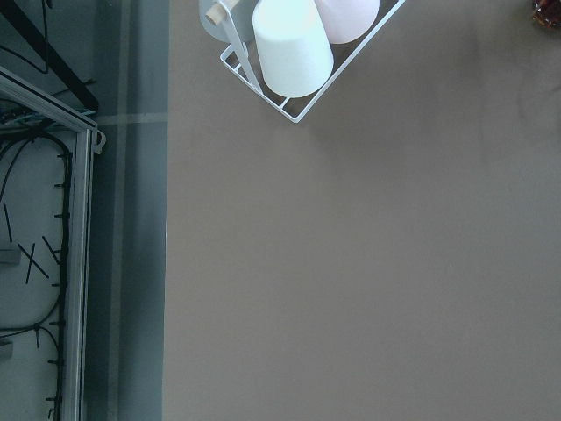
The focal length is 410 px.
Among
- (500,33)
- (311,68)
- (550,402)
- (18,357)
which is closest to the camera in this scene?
(311,68)

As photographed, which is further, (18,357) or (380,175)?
(18,357)

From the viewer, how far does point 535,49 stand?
1.561 ft

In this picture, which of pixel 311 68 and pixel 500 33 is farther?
pixel 500 33

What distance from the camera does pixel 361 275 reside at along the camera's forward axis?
46.3 centimetres

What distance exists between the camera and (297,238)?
47.4cm

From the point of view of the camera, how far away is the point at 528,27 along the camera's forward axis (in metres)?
0.48

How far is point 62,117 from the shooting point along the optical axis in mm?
1140

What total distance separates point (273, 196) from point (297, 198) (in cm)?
2.8

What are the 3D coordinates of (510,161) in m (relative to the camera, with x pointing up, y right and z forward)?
(0.058, 0.262, 0.465)

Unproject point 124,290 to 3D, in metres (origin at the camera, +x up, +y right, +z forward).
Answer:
(-0.244, -0.489, 1.277)

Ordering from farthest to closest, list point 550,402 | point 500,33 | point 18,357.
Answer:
point 18,357 > point 500,33 > point 550,402

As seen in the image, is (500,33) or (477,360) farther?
(500,33)

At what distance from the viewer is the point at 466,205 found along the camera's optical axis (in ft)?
1.52

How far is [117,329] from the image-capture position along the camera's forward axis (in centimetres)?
126.6

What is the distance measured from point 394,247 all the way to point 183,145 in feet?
0.92

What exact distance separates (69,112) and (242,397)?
1047 millimetres

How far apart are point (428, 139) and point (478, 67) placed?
0.342 feet

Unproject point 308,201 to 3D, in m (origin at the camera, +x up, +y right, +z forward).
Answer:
(0.014, 0.033, 0.478)

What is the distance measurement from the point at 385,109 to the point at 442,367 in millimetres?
299

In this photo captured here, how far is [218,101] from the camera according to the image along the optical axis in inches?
19.72

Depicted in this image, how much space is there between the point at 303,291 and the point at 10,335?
1.13 meters

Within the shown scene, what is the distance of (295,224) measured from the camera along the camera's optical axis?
47.6 centimetres
